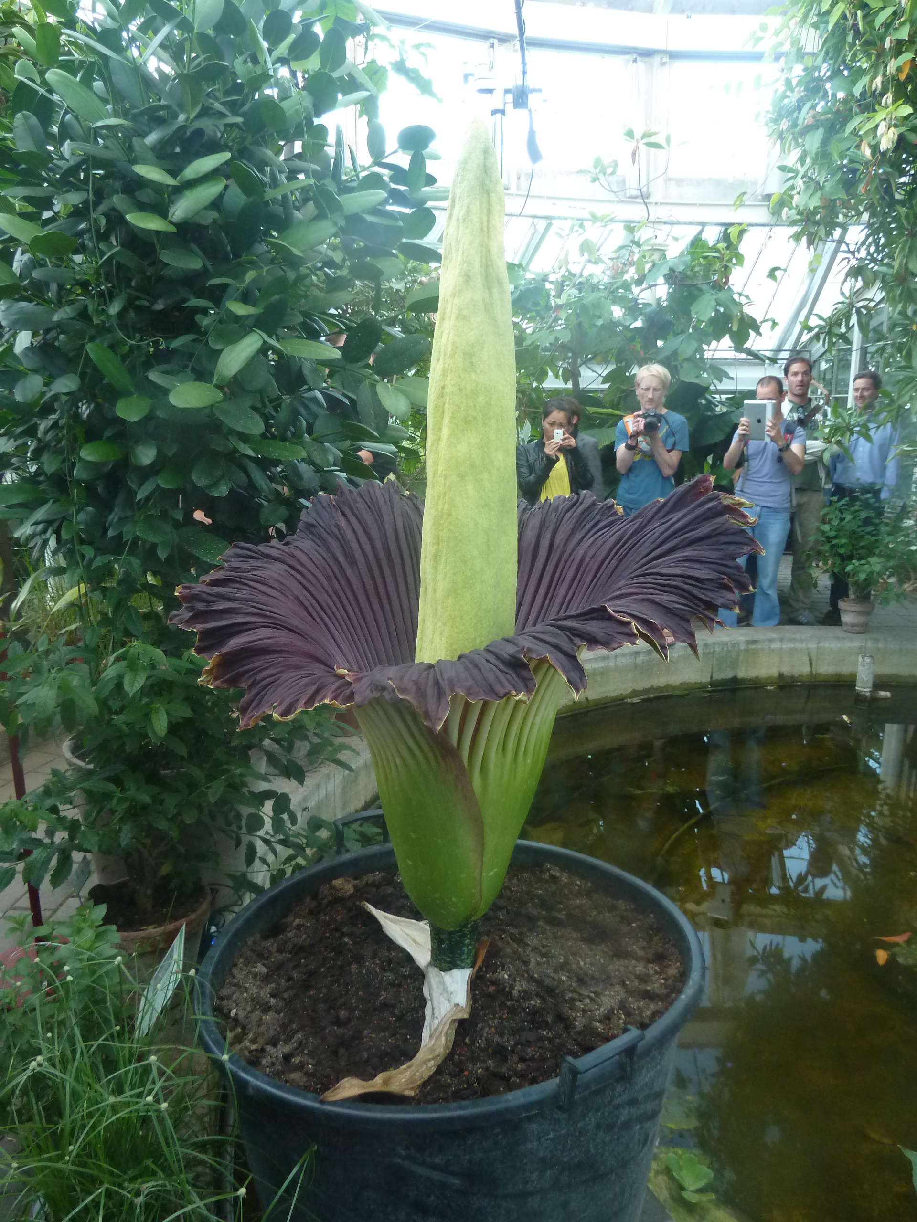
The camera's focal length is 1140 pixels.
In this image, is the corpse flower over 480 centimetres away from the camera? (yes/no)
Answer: No.
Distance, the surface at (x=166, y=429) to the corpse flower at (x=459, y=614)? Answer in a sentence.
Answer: The distance separating the surface at (x=166, y=429) and the corpse flower at (x=459, y=614) is roughly 93 centimetres.
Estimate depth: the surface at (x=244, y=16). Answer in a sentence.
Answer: From where the picture was taken, the surface at (x=244, y=16) is about 237 centimetres away.
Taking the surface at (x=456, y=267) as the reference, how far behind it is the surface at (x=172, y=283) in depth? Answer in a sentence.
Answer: The distance from the camera to the surface at (x=172, y=283) minus the distance to the surface at (x=456, y=267) comes out to 56 centimetres.
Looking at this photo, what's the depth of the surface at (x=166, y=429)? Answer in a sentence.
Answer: The distance between the lens and the surface at (x=166, y=429) is 258 centimetres.
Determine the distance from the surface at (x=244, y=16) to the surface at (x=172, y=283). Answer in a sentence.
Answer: From the surface at (x=244, y=16) to the surface at (x=172, y=283) it is 58 centimetres.
